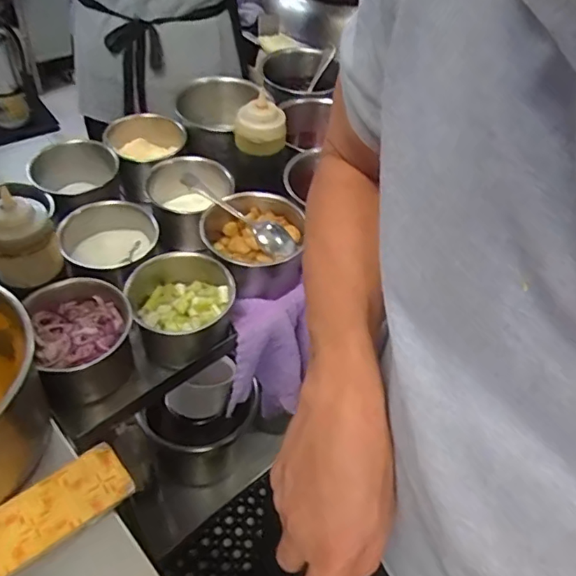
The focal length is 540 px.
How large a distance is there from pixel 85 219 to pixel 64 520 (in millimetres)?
380

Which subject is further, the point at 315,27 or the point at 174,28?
the point at 315,27

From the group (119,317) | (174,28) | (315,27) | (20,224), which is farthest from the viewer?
(315,27)

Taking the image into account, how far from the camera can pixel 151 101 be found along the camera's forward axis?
39.91 inches

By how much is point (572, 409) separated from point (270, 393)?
1.922ft

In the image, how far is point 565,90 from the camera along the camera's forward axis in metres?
0.19

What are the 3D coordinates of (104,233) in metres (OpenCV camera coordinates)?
(-0.244, -0.073, 0.718)

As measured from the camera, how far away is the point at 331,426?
0.34 metres

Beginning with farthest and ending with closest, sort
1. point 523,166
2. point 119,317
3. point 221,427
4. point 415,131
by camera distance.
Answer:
point 221,427
point 119,317
point 415,131
point 523,166

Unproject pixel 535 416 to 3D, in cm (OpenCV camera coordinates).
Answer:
(10.5, 5.5, 22.9)

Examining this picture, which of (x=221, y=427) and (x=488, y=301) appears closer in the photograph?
(x=488, y=301)

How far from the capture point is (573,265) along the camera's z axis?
0.19 m

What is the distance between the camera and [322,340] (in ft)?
1.21

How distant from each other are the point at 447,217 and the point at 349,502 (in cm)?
18.4

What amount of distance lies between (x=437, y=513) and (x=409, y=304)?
12.0 cm

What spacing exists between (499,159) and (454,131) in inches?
1.11

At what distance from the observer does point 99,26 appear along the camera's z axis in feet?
3.04

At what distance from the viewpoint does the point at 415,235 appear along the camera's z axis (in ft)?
0.84

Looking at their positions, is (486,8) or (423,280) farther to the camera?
(423,280)

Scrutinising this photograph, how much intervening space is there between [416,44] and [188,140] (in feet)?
2.00

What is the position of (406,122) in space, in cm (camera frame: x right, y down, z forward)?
(5.7, -7.9, 25.9)

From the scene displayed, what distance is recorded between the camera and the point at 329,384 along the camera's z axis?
34.7 centimetres

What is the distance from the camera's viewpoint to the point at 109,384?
601mm
